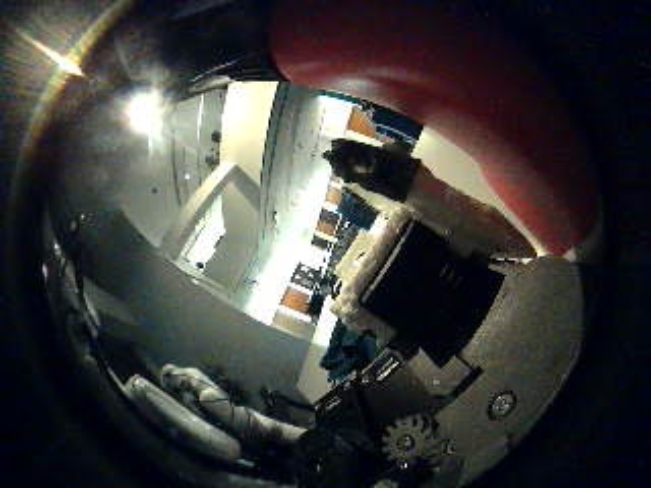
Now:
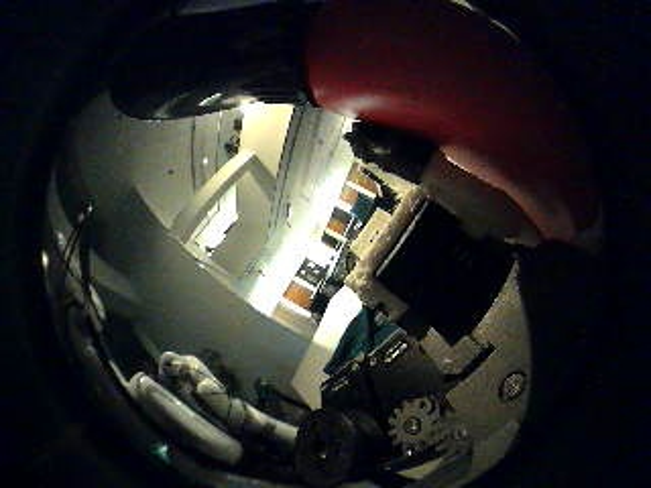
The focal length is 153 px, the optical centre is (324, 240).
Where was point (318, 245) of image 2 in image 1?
[309, 248]
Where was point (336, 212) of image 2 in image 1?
[323, 213]
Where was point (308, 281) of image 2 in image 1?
[303, 286]
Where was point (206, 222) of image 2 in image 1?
[194, 237]
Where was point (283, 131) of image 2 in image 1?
[263, 138]
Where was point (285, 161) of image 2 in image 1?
[268, 166]
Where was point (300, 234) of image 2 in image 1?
[290, 240]
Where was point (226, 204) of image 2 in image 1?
[213, 217]
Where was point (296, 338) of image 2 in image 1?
[296, 343]
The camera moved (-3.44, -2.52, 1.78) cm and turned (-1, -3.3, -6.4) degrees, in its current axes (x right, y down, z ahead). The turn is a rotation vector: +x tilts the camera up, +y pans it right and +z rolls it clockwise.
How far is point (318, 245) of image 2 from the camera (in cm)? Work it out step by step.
Match in image 1: (309, 248)
Lens distortion: small
Without the rotation = (309, 248) rotated by (1, 3.3, 6.4) degrees = (317, 244)
Parallax in x = 317 - 318 = -1 px, too small to triangulate
Depth by eye ~ 680.5 cm
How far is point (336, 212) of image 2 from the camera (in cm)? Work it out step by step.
Match in image 1: (323, 213)
Lens distortion: small
Without the rotation = (323, 213) rotated by (1, 3.3, 6.4) degrees = (335, 211)
Parallax in x = 335 - 336 = -1 px, too small to triangulate
Depth by eye ~ 653.7 cm
